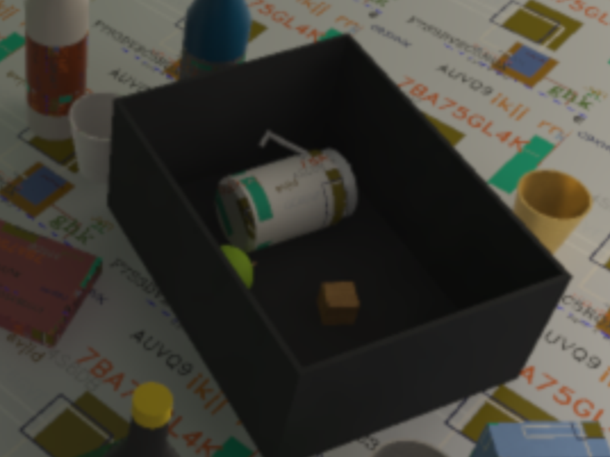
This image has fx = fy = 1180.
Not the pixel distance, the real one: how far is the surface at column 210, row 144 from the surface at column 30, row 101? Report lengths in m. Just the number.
0.23
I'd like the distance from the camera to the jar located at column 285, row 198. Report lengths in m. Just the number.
1.34
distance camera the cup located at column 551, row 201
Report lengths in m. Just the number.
1.47
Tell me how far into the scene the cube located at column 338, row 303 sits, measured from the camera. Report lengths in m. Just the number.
1.31
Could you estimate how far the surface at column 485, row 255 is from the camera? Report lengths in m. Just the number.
1.31
